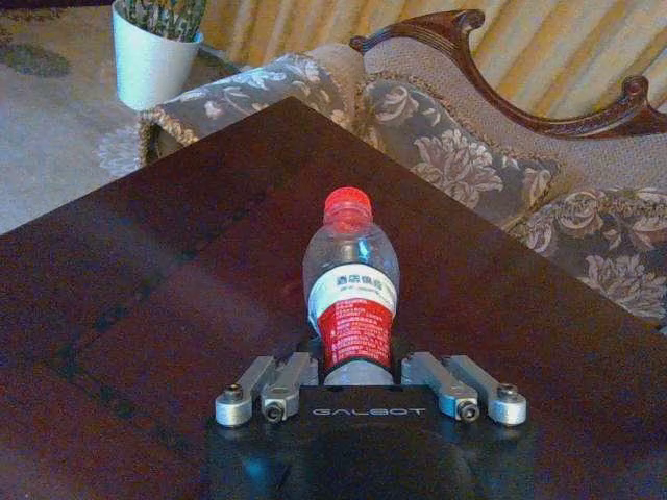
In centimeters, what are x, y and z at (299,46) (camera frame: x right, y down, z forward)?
(-18.6, -108.8, 212.0)

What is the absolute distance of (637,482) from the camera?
0.953ft

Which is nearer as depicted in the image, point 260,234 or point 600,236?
point 260,234

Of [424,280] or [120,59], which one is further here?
[120,59]

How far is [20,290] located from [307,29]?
2.201m

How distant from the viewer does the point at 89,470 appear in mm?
166

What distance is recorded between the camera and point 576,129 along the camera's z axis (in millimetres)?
1426

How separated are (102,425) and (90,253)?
0.101 metres

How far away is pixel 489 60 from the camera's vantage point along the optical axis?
6.109ft

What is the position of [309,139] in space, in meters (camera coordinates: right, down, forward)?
(-0.028, -0.122, 0.427)

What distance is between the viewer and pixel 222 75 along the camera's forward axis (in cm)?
219.4

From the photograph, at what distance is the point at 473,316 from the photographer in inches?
13.46

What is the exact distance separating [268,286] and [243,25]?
2.261m

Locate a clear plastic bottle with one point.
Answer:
(350, 296)

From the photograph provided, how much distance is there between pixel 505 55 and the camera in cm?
182.3

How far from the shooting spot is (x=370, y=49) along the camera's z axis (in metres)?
1.469

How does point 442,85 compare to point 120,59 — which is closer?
point 442,85

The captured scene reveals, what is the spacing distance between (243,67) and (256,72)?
1.400 metres
